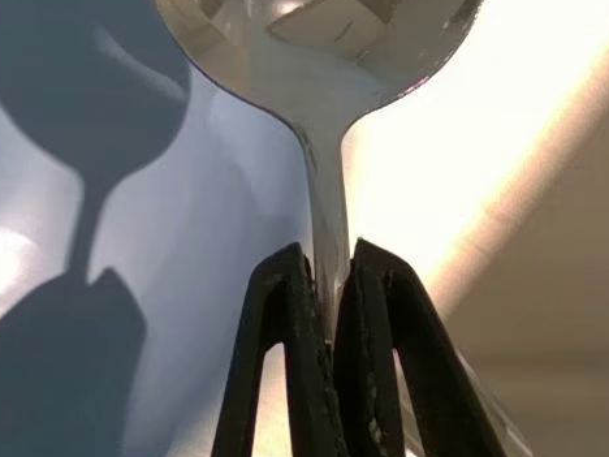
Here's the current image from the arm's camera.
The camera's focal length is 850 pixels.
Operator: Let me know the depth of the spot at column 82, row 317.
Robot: Around 17.0 centimeters.
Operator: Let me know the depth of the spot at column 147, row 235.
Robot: Around 18.0 centimeters.
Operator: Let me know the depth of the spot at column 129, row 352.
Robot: Around 17.2 centimeters.
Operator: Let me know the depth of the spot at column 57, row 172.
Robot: Around 17.4 centimeters.
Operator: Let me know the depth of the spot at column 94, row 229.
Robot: Around 17.5 centimeters.
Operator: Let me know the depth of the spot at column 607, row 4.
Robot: Around 27.3 centimeters.
